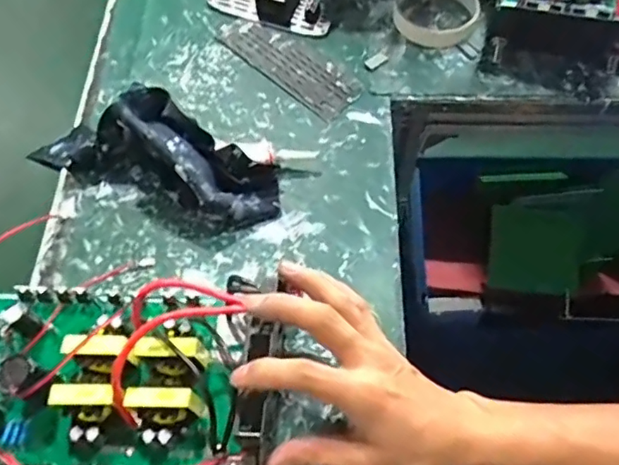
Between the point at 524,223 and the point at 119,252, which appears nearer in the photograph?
the point at 119,252

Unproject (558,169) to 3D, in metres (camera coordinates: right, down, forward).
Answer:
(0.484, -0.122, 1.052)

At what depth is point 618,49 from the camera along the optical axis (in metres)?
0.47

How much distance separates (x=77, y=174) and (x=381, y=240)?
0.878 ft

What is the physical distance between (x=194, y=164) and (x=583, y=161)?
894mm

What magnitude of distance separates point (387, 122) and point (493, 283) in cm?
64.2

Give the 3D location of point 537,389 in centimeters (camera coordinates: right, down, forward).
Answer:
(42.6, 29.3, 100.9)

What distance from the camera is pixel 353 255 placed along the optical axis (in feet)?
1.45

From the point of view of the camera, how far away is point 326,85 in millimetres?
527

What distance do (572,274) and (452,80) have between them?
68.1cm

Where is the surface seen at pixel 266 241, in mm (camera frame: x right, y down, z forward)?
(-35, 7, 448)

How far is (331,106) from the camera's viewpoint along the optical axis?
20.29 inches

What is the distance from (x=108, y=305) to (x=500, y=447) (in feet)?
0.95

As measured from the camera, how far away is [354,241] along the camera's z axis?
0.45 meters

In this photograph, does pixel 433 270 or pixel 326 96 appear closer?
pixel 326 96

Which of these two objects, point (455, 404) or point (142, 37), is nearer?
point (455, 404)

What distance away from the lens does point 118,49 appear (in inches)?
21.50

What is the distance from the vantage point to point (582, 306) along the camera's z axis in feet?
2.98

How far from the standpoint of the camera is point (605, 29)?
46.1cm

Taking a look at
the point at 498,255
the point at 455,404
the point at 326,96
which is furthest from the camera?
the point at 498,255

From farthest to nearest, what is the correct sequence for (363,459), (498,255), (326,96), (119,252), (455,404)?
(498,255), (326,96), (119,252), (455,404), (363,459)

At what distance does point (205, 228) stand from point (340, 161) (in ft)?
0.43

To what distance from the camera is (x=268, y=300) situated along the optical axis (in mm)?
337
